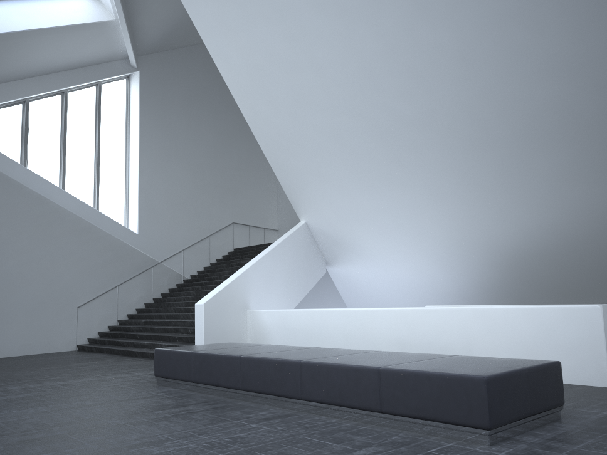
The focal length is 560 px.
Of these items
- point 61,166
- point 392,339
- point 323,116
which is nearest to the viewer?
point 392,339

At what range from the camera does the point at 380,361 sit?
6.05 meters

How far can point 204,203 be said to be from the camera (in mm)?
22056

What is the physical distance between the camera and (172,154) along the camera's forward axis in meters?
20.8

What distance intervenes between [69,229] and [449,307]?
1210 cm

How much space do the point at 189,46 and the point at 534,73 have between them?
16748mm

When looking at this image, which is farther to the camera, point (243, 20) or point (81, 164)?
point (81, 164)

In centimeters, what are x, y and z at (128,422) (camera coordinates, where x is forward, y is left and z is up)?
(597, 188, -210)

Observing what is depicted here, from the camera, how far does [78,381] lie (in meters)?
9.35

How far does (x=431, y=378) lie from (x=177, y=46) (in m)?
19.3

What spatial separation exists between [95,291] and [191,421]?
1253cm

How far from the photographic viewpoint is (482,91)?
914 cm

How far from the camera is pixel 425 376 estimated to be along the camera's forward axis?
200 inches

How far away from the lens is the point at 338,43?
10300 millimetres

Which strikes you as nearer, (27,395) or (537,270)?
(27,395)

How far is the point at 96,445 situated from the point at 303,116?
9237 mm

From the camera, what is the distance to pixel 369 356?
6.56m

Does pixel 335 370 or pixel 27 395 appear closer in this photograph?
pixel 335 370

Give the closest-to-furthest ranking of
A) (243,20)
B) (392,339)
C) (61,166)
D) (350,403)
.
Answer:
(350,403), (392,339), (243,20), (61,166)

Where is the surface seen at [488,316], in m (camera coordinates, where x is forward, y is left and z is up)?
(8.73, -2.89, -1.40)

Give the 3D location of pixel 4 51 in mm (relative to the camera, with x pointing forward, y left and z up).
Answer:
(14207, 7666, 4528)

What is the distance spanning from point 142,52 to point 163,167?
13.5 ft

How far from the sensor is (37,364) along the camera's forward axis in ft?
41.2
